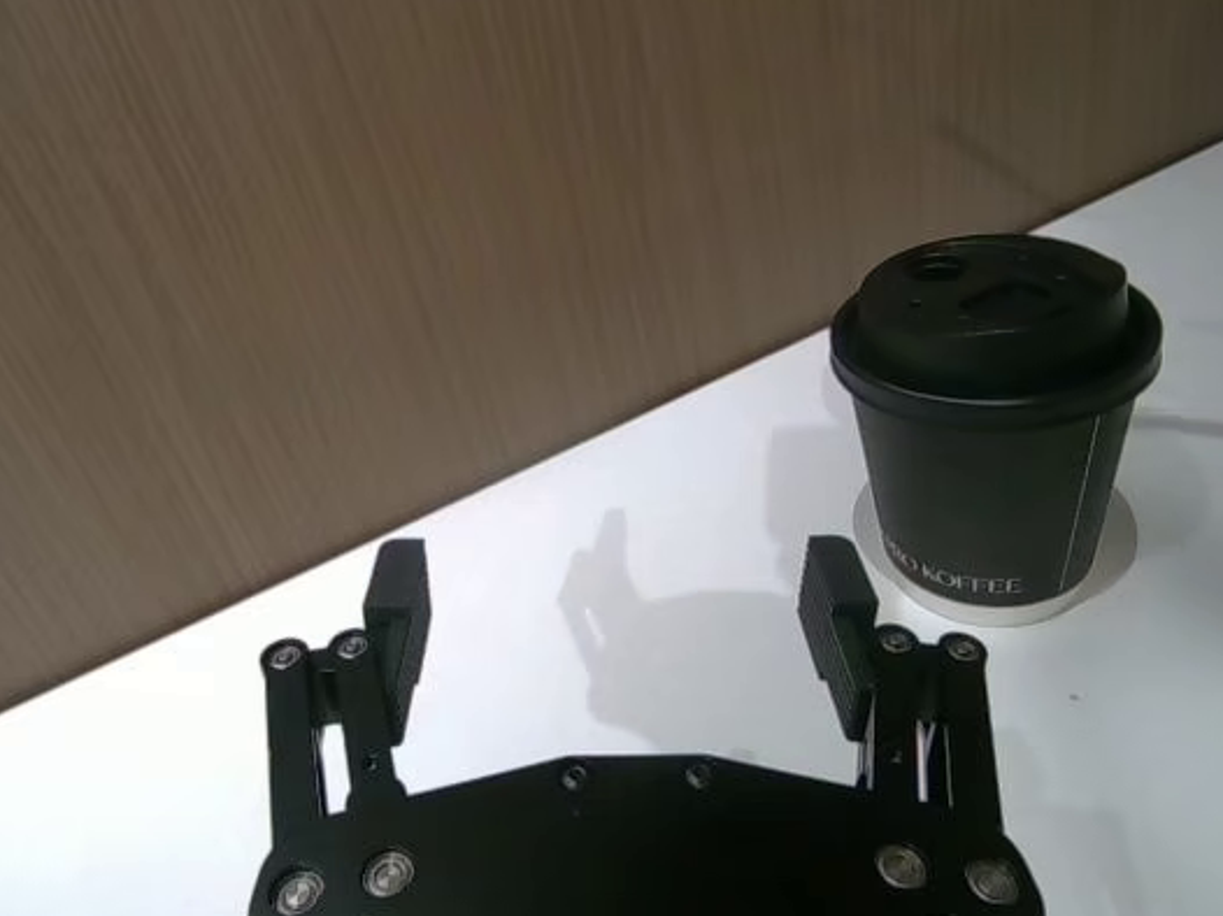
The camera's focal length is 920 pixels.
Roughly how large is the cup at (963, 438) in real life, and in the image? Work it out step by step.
Real size ≈ 11.3 cm
Opposite edges: (912, 588), (1032, 238)
Size in the image = sqrt((1032 - 912)^2 + (588 - 238)^2) = 370 px
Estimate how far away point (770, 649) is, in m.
0.308
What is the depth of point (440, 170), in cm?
35.9
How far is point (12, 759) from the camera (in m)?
0.340
